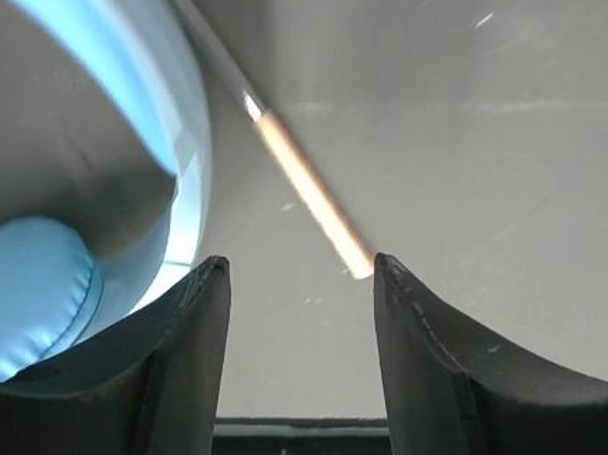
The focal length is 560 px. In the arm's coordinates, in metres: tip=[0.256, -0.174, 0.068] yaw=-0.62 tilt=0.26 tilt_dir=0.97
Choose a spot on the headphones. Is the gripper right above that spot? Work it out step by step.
Headphones: pixel (26, 293)
Where the gripper would land: (301, 161)
Gap right in the picture ≈ -0.081 m
Gap up in the picture ≈ -0.016 m
Picture right, in the arm's axes = (cos(yaw), sin(yaw)) = (cos(-0.62), sin(-0.62)) = (0.814, -0.581)
Picture up, in the arm's axes = (-sin(yaw), cos(yaw)) = (0.581, 0.814)
Move = gap right × picture right + gap up × picture up = -0.081 × (0.814, -0.581) + (-0.016) × (0.581, 0.814) = (-0.075, 0.034) m
Goal = tip + move = (0.256, -0.174) + (-0.075, 0.034) = (0.181, -0.140) m
Distance to move = √((-0.075)² + 0.034²) = 0.082 m
Lined up (within 0.02 m)? 0.082 ≥ 0.02, so no
